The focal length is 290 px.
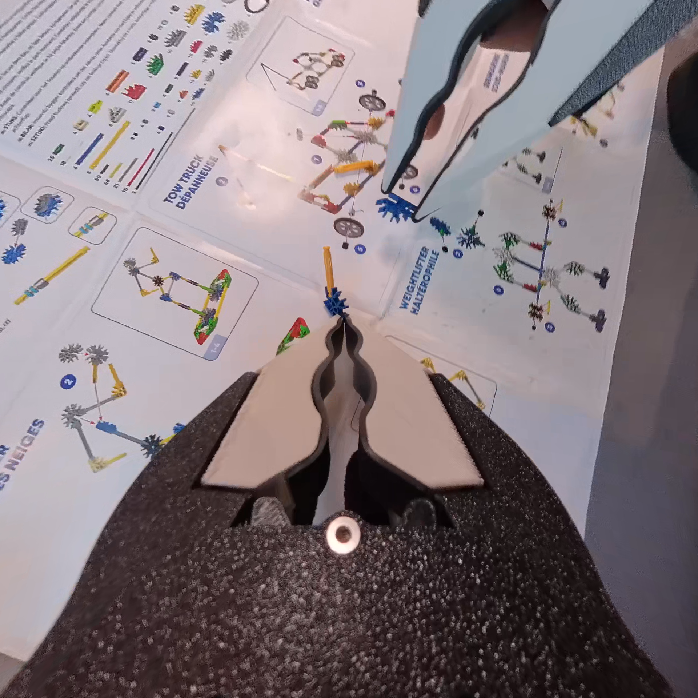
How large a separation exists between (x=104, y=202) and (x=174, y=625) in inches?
7.74

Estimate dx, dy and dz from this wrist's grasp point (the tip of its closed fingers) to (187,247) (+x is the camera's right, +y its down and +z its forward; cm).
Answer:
(-8.7, -4.1, 0.6)

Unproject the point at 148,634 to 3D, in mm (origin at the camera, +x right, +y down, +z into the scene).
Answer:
(-28, 40, 41)

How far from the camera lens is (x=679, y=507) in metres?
0.17

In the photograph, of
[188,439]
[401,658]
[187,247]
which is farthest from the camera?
[187,247]

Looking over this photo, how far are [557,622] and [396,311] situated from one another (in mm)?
141

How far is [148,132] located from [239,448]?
7.90 inches

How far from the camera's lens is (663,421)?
178mm

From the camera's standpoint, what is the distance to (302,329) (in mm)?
159

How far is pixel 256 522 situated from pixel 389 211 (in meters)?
0.18

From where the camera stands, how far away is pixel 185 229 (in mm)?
161

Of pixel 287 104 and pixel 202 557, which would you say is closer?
pixel 202 557

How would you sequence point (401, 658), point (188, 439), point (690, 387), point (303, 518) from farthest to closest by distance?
point (690, 387) → point (303, 518) → point (188, 439) → point (401, 658)

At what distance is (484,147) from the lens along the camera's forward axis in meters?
0.13

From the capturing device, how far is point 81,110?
166 mm

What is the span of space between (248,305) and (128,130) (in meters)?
0.13

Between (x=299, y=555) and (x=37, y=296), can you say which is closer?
(x=299, y=555)

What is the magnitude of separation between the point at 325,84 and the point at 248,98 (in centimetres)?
5.2

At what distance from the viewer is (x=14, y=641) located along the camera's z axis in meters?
0.12

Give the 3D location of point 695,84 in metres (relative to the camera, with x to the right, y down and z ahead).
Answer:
(0.260, -0.198, 0.220)

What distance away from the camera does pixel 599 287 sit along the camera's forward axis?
0.632 feet

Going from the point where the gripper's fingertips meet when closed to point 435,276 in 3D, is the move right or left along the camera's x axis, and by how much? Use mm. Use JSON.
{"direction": "right", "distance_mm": 53}

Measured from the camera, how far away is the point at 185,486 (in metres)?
0.06

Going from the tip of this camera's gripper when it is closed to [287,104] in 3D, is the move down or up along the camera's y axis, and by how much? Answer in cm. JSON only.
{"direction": "up", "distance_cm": 14.2}

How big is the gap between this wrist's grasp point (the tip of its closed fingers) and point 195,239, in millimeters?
96

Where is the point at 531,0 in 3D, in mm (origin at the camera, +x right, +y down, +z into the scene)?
(81, -154, 130)
